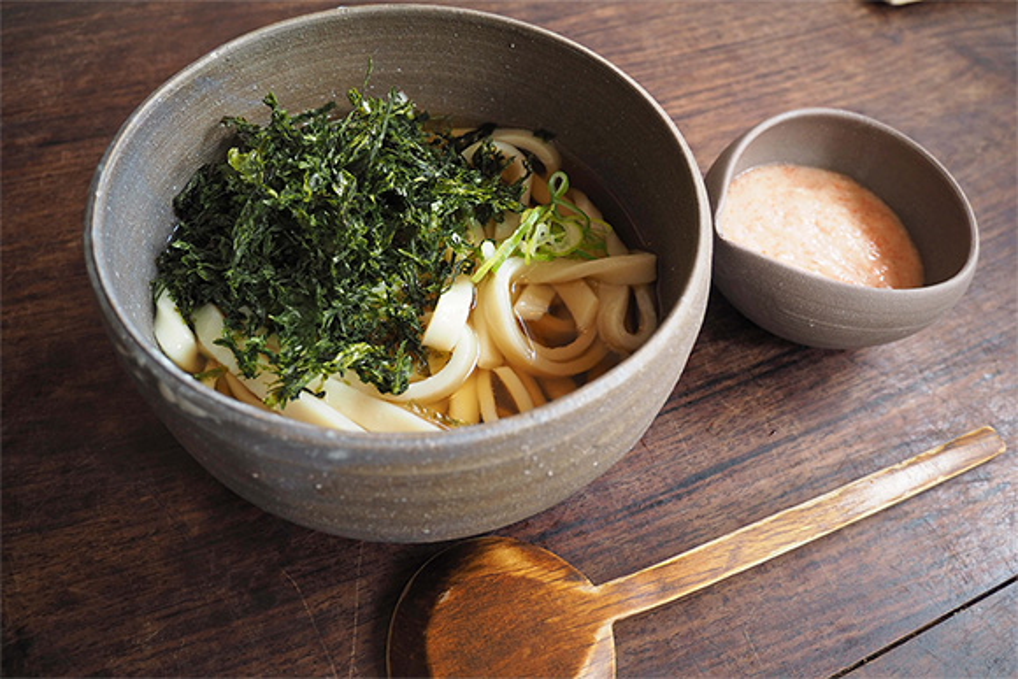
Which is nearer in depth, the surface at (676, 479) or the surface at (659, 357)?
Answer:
The surface at (659, 357) is closer.
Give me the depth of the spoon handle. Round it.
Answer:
Somewhere near 35 centimetres.
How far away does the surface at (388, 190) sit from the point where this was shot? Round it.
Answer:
36 centimetres from the camera.
